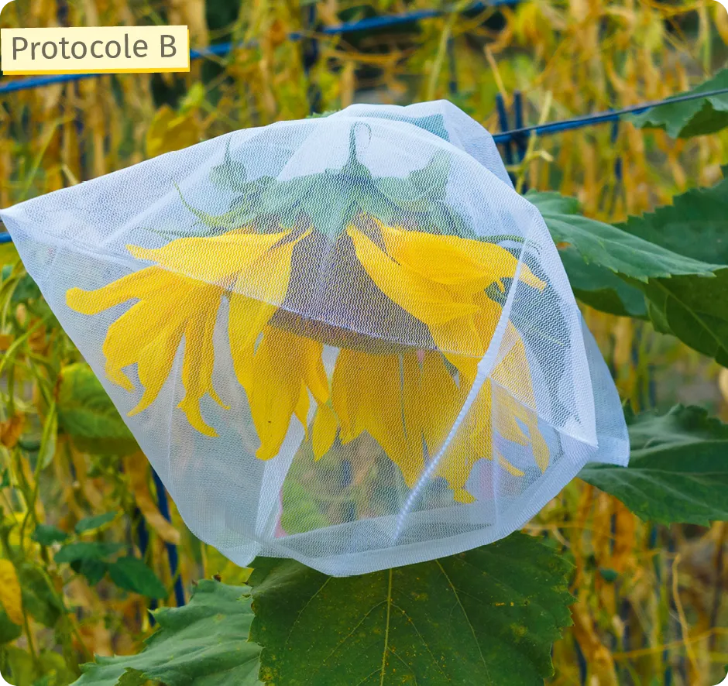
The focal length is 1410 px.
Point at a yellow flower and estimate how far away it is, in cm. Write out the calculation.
Location: (299, 340)
Edges: (66, 297), (527, 375)
Size in pixels = sqrt((527 - 66)^2 + (375 - 297)^2) = 468 px
True size ≈ 21.4 cm
Distance from the camera = focal length * true size / size in pixels = 1410 * 21.4 / 468 = 64.5 cm
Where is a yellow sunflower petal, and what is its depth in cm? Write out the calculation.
Location: (454, 259)
Edges: (384, 242), (545, 284)
Size in pixels = sqrt((545 - 384)^2 + (284 - 242)^2) = 166 px
True size ≈ 7.6 cm
Distance from the camera = focal length * true size / size in pixels = 1410 * 7.6 / 166 = 64.6 cm
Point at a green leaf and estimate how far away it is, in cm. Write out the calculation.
Location: (611, 242)
Edges: (526, 197), (709, 276)
Size in pixels = sqrt((709 - 526)^2 + (276 - 197)^2) = 199 px
True size ≈ 11.0 cm
Distance from the camera = focal length * true size / size in pixels = 1410 * 11.0 / 199 = 77.9 cm
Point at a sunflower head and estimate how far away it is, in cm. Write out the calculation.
Location: (344, 324)
Edges: (80, 277), (564, 366)
Size in pixels = sqrt((564 - 80)^2 + (366 - 277)^2) = 492 px
True size ≈ 22.8 cm
Distance from the camera = focal length * true size / size in pixels = 1410 * 22.8 / 492 = 65.3 cm
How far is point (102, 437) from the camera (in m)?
1.008
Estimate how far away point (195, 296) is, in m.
0.646
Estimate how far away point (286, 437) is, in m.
0.657
